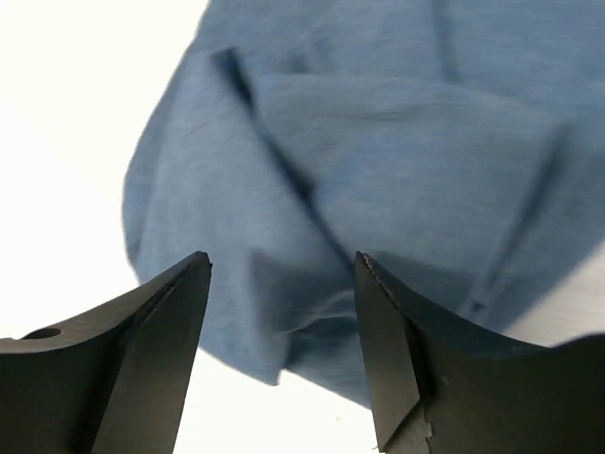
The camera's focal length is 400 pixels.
**whats the distance to the blue cloth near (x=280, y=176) from the gripper fingers
[cm]**
3.7

